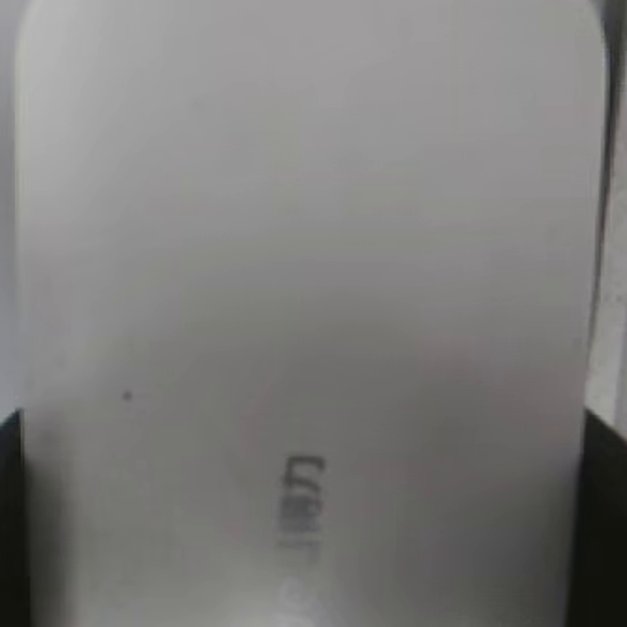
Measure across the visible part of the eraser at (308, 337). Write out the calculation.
Actual size ≈ 5.8 cm
Opposite edges: (29, 337), (586, 337)
Apparent size = 586 − 29 = 557 px
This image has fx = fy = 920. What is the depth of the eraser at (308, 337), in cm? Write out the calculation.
Distance from the camera = focal length × actual size / apparent size = 920 × 5.8 / 557 = 9.6 cm
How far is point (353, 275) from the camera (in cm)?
9.3
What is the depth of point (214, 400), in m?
0.10
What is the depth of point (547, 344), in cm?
9.6
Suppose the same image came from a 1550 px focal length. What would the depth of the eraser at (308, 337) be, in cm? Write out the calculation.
Distance from the camera = focal length × actual size / apparent size = 1550 × 5.8 / 557 = 16.1 cm
